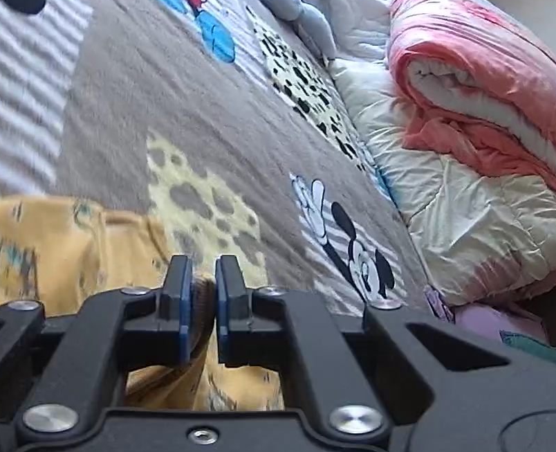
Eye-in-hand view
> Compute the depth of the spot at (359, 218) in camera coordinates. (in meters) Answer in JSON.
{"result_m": 0.763}
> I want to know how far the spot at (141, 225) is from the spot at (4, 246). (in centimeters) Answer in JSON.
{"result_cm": 11.5}
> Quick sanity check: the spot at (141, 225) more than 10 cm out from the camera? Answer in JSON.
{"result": true}
